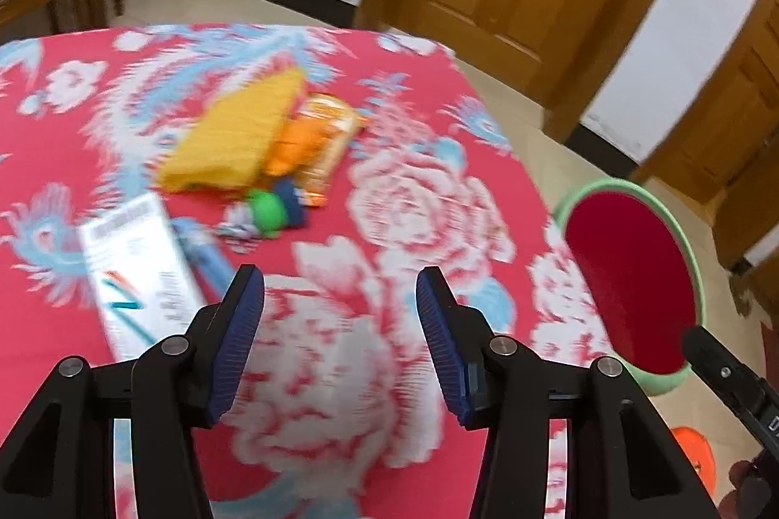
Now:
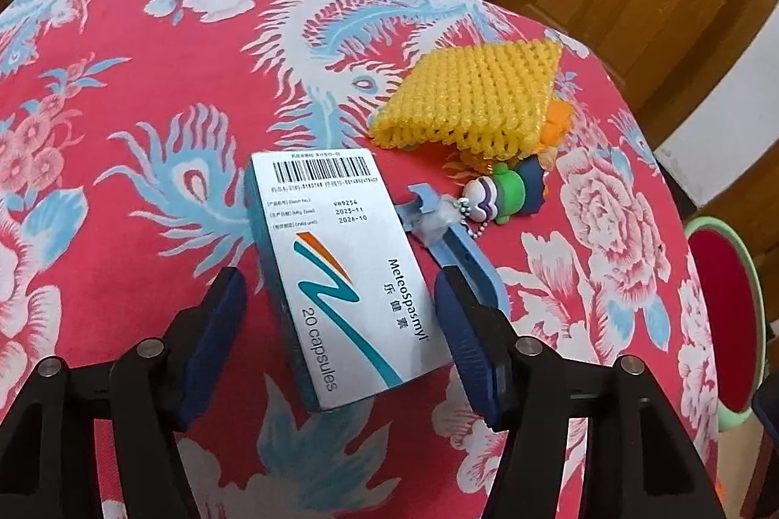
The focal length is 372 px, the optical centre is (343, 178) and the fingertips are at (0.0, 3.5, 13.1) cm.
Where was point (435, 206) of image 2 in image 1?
[187, 235]
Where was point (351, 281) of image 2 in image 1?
[139, 295]
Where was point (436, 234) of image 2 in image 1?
[195, 255]
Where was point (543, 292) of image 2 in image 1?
[315, 293]
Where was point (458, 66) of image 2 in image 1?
[223, 112]
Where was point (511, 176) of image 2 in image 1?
[265, 197]
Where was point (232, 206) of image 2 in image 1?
[70, 252]
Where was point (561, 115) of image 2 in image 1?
[300, 134]
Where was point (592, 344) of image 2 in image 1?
[381, 336]
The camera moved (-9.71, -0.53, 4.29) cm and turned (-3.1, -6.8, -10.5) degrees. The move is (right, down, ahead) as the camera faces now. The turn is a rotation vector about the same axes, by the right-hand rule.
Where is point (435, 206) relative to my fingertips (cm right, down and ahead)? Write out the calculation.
Match in image 1: (187, 235)
Lens distortion: too large to triangulate
Depth by eye ≈ 14.2 cm
Right of the camera = (x - centre x) × depth / focal length = (435 - 343) × 14.2 / 372 = 3.5 cm
Down from the camera = (y - centre y) × depth / focal length = (206 - 178) × 14.2 / 372 = 1.1 cm
From the fingertips = (right, down, depth) - fingertips = (3.5, 1.1, 14.2) - (0.0, 3.5, 13.1) = (3.5, -2.4, 1.1) cm
Would the fingertips close on that exact spot? no
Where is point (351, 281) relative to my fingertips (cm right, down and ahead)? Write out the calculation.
Match in image 1: (139, 295)
Lens distortion: too large to triangulate
Depth by eye ≈ 11.7 cm
Right of the camera = (x - centre x) × depth / focal length = (351 - 343) × 11.7 / 372 = 0.3 cm
Down from the camera = (y - centre y) × depth / focal length = (281 - 178) × 11.7 / 372 = 3.2 cm
From the fingertips = (right, down, depth) - fingertips = (0.3, 3.2, 11.7) - (0.0, 3.5, 13.1) = (0.3, -0.3, -1.4) cm
Would the fingertips close on that exact spot? yes
